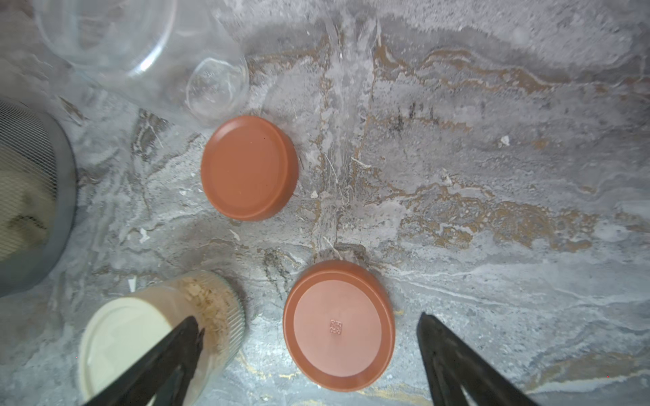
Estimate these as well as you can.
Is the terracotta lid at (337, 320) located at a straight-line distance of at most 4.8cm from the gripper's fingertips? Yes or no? No.
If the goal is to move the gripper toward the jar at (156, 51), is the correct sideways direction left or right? left
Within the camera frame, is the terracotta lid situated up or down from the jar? down
